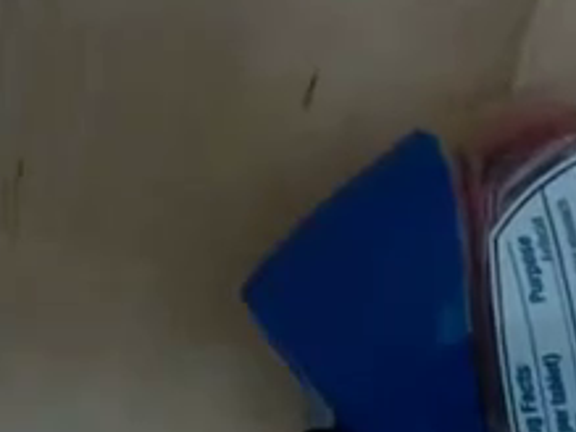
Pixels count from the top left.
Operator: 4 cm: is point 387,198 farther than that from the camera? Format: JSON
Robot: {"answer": true}
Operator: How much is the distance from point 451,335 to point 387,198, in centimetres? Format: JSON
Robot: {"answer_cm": 1.8}
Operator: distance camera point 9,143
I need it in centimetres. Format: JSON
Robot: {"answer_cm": 12.6}
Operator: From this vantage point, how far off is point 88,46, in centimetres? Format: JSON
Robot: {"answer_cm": 12.5}
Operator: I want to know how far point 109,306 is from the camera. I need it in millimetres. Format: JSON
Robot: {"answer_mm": 133}
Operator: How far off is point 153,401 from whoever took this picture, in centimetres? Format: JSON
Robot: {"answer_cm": 13.7}
